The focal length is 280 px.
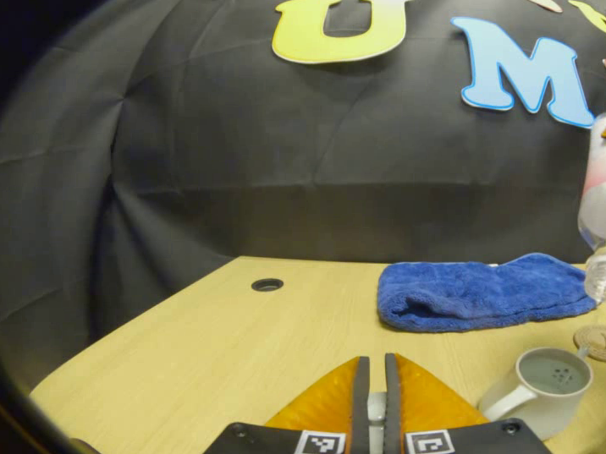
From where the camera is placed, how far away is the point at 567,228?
39.8 cm

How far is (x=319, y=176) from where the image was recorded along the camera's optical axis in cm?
54.6

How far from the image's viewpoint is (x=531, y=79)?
1.169 ft

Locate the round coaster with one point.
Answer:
(603,341)

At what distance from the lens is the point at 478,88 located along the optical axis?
409 mm

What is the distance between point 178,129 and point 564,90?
0.959 metres

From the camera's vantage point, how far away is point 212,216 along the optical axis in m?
0.638

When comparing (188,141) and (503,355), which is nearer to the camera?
(503,355)

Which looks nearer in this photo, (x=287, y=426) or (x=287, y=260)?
(x=287, y=426)

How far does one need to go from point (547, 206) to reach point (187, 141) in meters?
0.864

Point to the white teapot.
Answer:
(541, 390)

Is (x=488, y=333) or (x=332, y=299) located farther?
(x=332, y=299)

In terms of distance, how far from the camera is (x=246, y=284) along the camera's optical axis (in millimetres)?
490

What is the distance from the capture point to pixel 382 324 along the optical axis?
31.6cm

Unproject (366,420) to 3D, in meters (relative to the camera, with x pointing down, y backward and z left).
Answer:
(0.076, -0.069, -0.016)

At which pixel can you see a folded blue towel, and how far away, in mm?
(480,292), 297 mm

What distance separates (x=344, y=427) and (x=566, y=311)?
374 millimetres

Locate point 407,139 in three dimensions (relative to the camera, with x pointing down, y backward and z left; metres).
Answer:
(-0.200, -0.480, -0.196)

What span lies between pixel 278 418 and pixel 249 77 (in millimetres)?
672

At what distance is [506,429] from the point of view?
41 mm

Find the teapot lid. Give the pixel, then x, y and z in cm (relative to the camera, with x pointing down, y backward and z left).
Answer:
[376, 418], at (7.9, -7.2, -2.1)
